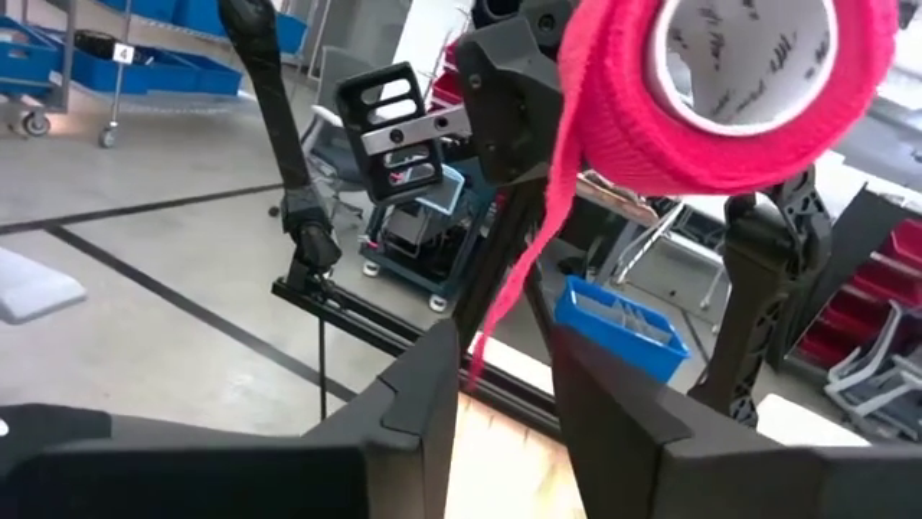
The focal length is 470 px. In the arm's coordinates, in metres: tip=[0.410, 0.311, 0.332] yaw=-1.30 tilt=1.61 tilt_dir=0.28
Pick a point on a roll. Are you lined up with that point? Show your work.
Roll: at (782, 59)
Going straight down, the gripper lands at: (508, 341)
Gap right in the image ≈ 0.025 m
Gap up in the image ≈ -0.007 m (as if seen from straight overhead; perspective puts the point's pixel above the landing spot)
Image right, in the arm's axes = (cos(yaw), sin(yaw)) = (cos(-1.30), sin(-1.30)) = (0.267, -0.964)
Image up, in the arm's axes = (-sin(yaw), cos(yaw)) = (0.964, 0.267)
Move = gap right * image right + gap up * image up = 0.025 * (0.267, -0.964) + (-0.007) * (0.964, 0.267) = (0.000, -0.026) m
Goal = tip + move = (0.410, 0.311) + (0.000, -0.026) = (0.410, 0.285) m
Length of the move = sqrt(0.000^2 + (-0.026)^2) = 0.026 m
Lined up (within 0.02 m)? 0.026 >= 0.02, so no
